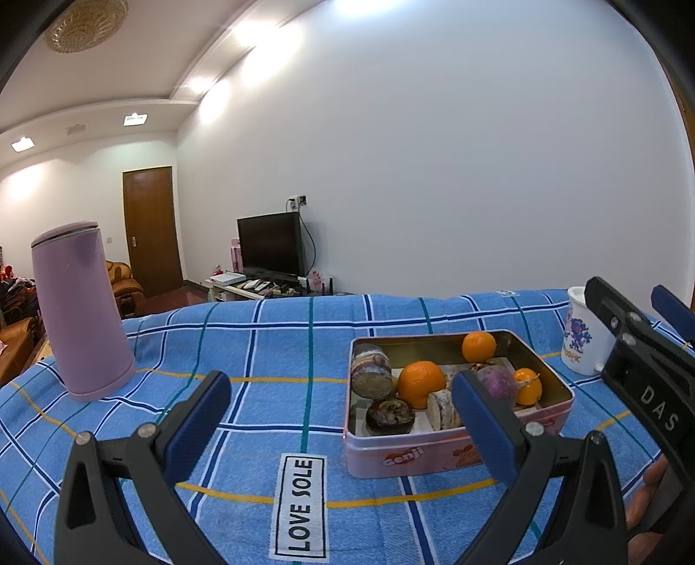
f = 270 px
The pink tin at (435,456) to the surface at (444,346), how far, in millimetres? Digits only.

158

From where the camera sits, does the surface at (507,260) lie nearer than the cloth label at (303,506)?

nope

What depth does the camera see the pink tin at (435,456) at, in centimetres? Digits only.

15.8

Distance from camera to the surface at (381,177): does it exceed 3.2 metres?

nope

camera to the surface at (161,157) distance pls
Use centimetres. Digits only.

323.7

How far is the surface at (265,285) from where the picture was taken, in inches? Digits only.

75.9

